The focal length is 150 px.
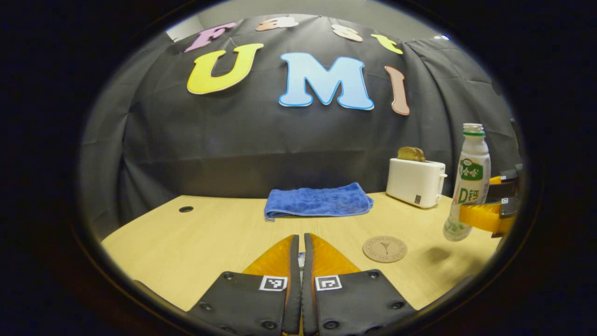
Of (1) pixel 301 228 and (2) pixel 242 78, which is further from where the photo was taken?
(2) pixel 242 78

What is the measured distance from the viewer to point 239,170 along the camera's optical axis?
1.786 ft

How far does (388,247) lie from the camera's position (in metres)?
0.236

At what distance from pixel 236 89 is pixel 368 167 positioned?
2.165 ft

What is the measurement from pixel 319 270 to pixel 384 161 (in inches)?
25.19

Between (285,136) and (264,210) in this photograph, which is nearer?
(264,210)

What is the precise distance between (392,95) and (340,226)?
700 mm

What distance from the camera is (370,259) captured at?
0.217 meters

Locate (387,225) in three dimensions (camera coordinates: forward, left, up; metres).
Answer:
(0.335, -0.231, -0.166)

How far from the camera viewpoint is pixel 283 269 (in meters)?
0.078

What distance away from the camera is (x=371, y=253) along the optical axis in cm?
22.9

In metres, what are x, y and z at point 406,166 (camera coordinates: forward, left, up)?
(0.453, -0.381, 0.018)

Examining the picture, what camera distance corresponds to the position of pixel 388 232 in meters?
0.303

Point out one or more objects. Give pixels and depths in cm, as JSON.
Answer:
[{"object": "coaster", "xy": [385, 248], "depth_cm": 23.3}, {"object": "blue towel", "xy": [318, 200], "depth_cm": 49.3}, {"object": "white toaster", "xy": [415, 181], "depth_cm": 41.8}]

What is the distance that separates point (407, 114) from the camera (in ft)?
1.886

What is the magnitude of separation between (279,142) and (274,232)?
1.169 feet

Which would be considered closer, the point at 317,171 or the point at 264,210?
the point at 264,210

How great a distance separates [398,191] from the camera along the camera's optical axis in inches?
19.70
